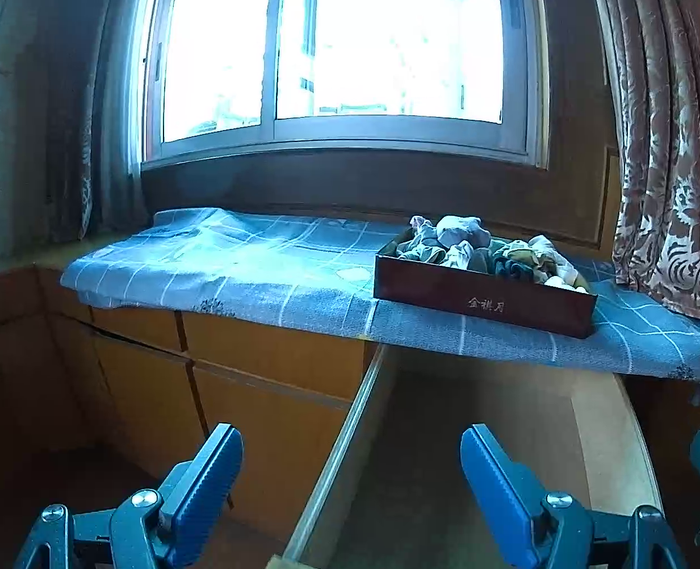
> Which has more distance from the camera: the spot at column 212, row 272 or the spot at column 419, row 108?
The spot at column 419, row 108.
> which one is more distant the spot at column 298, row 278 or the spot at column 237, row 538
The spot at column 237, row 538 is further.
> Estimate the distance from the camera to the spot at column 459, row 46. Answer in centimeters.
It's roughly 72.1 centimeters from the lens.
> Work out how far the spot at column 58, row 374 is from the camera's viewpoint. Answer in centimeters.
That's 82.5 centimeters.
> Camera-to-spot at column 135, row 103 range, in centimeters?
I'd say 96.2 centimeters.
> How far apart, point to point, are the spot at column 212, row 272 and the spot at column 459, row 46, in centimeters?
Estimated: 80.4 centimeters.
